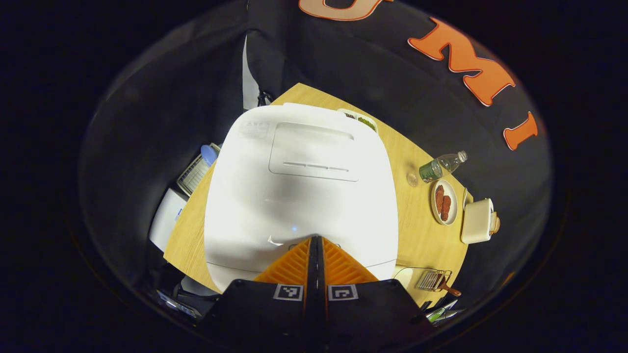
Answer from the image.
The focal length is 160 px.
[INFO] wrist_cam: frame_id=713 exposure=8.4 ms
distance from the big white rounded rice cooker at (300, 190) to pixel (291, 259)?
It comes to 8.3 centimeters.

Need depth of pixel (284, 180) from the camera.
Around 16.8 centimeters.

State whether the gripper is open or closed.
The gripper appears to be closed, with its two orange fingers together.

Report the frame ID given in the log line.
The frame ID is 713.

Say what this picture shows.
A gripper with orange fingers is in front of a large, rounded white appliance on a wooden table, with a bottle and a plate of food off to the right.

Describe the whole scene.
A fisheye view looks past a gripper's orange fingers at a big white rounded appliance on a light wooden table. To the right of it are a clear bottle with a green label, a plate holding reddish-brown food and a few other items. Dark fabric surrounds the table, with large orange letters on it at the top right.

